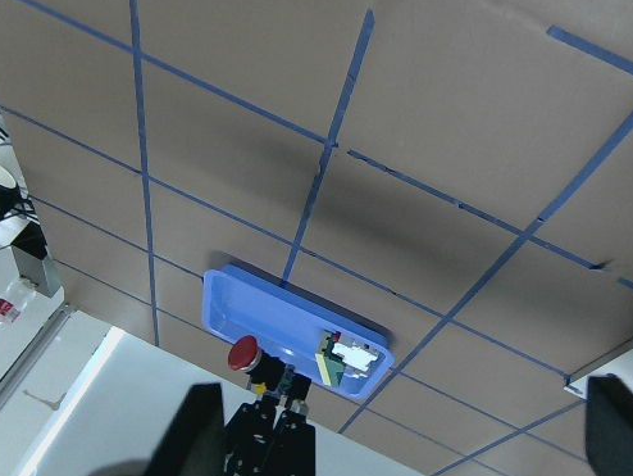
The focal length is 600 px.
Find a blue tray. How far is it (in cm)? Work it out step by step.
Location: (245, 304)
Opposite edges: (203, 289), (382, 375)
Size in pixels = sqrt((382 - 203)^2 + (375 - 289)^2) = 199 px
Real size ≈ 33.3 cm
Distance from the camera = focal length * real size / size in pixels = 600 * 33.3 / 199 = 100.4 cm
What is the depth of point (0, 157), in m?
1.00
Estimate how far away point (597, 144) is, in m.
0.53
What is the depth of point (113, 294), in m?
1.26
